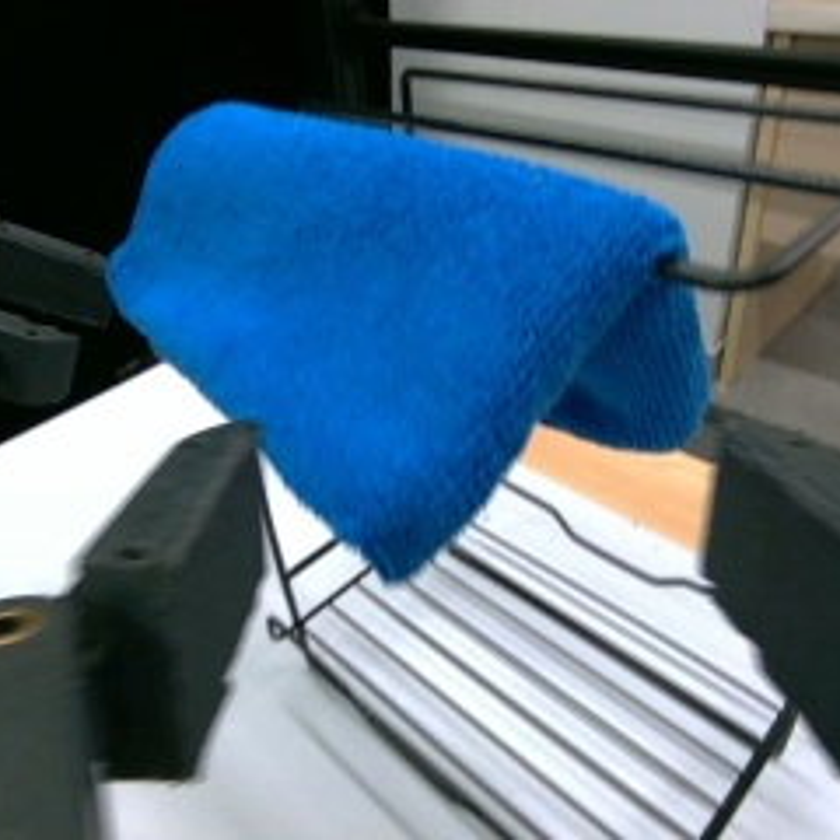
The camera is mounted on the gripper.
In reality, the blue cloth is 8.2 centimeters wide.
